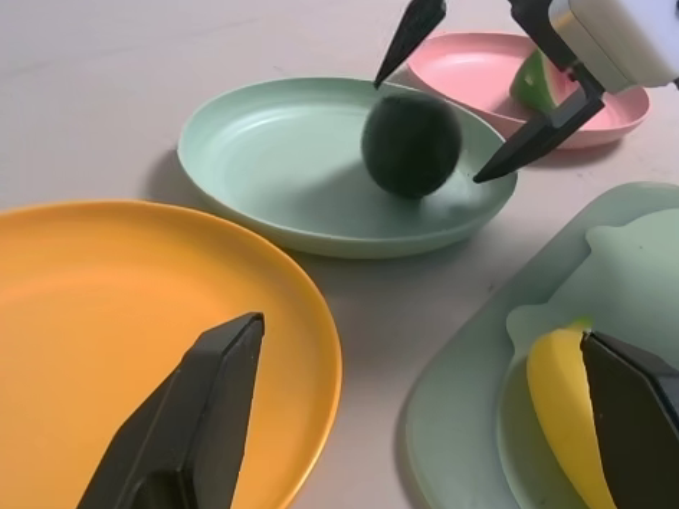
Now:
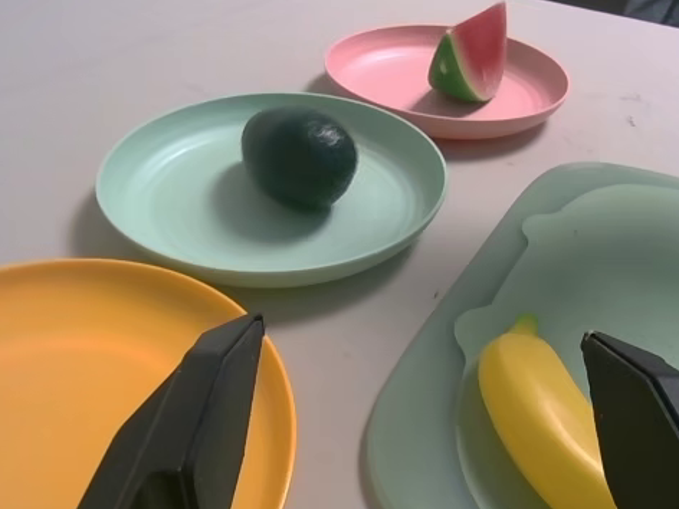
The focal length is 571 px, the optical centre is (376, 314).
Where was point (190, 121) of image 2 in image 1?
[272, 93]
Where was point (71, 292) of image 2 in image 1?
[140, 231]
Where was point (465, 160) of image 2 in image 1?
[537, 165]
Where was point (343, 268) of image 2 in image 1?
[404, 245]
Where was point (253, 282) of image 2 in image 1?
[312, 246]
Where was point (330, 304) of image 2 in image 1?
[385, 280]
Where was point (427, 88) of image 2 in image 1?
[508, 94]
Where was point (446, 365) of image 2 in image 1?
[494, 354]
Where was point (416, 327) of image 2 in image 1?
[468, 314]
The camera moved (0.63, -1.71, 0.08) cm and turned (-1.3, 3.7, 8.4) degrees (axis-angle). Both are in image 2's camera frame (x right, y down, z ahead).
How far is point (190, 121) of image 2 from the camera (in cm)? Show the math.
Match in image 1: (272, 93)
Lens distortion: small
With the camera's turn undone = (272, 93) rotated by (1.3, -3.7, -8.4) degrees = (199, 95)
Shift in y = 95 - 121 = -26 px
Pixels from centre = 95 - 314 = -219 px
Depth = (focal length · move down - pixels from centre · move ahead) / shift = (571 · (-1.71) - (-219) · 0.08) / (-26) = (-976.41 - (-17.52)) / (-26) = -958.89 / (-26) = 36.9 cm
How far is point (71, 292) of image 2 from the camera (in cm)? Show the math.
Match in image 1: (140, 231)
Lens distortion: small
With the camera's turn undone = (140, 231) rotated by (1.3, -3.7, -8.4) degrees = (84, 254)
Shift in y = 254 - 292 = -38 px
Pixels from centre = 254 - 314 = -60 px
Depth = (focal length · move down - pixels from centre · move ahead) / shift = (571 · (-1.71) - (-60) · 0.08) / (-38) = (-976.41 - (-4.8)) / (-38) = -971.61 / (-38) = 25.6 cm
